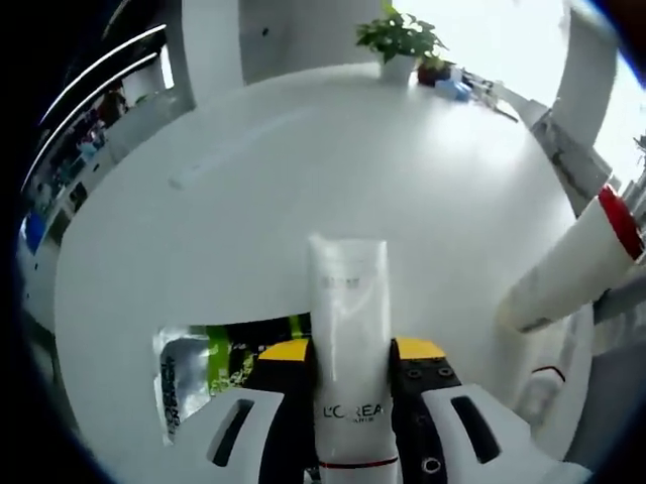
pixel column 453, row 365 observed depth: 11.5 cm.
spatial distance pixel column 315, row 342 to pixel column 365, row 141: 26.9 cm.
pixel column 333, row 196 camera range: 20.6 cm.
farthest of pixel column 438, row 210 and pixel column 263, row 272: Pixel column 438, row 210.
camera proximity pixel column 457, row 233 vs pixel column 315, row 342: Pixel column 315, row 342.
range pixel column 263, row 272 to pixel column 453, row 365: 15.4 cm.
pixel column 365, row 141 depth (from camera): 27.7 cm.
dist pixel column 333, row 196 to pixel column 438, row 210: 10.6 cm.
